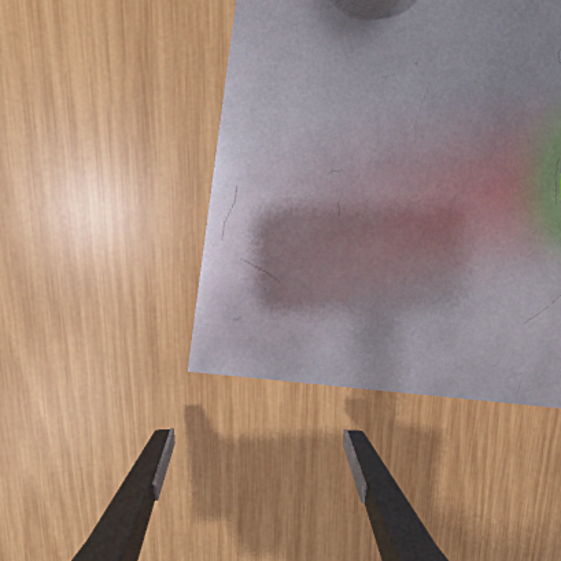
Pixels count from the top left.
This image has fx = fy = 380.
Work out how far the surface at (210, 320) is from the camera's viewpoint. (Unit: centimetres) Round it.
17

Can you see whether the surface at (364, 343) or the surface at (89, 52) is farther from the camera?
surface at (364, 343)

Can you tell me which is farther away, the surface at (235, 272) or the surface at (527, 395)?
surface at (527, 395)

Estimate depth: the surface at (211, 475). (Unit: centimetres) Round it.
18

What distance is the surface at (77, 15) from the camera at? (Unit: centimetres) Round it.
14

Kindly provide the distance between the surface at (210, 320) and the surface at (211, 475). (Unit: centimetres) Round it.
8

